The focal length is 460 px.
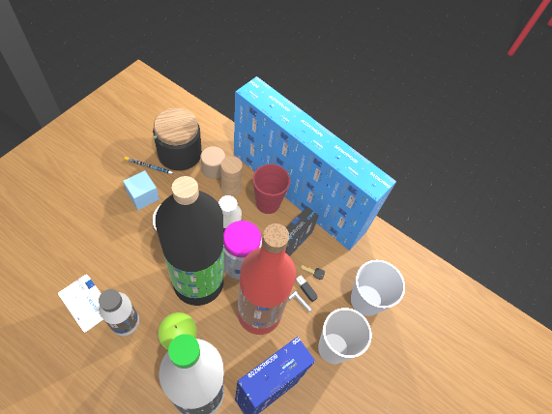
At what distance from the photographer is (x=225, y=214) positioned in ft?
2.479

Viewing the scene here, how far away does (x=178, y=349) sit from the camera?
45.2cm

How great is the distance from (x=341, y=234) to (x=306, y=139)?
0.652ft

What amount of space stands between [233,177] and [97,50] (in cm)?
144.4

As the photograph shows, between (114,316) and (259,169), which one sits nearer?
(114,316)

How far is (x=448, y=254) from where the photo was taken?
161.9 cm

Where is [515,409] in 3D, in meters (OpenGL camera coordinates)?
(0.390, -0.329, -0.745)

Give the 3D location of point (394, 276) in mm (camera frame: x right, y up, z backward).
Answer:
(198, -115, -760)

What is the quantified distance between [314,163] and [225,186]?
7.67 inches

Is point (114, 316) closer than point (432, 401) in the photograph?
Yes

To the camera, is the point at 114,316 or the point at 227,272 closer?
the point at 114,316

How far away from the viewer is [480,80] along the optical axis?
2078mm

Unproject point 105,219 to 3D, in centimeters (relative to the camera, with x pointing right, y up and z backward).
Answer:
(-31.3, -2.2, -84.3)

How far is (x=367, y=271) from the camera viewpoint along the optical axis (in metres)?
0.777

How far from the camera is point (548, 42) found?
226.5 cm

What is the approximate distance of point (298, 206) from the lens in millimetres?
887

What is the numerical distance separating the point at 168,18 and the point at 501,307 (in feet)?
6.118

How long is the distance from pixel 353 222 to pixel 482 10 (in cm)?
210.3

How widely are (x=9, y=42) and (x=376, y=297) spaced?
3.931 ft

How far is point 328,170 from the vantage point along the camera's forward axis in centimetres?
73.7

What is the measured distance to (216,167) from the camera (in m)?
0.874
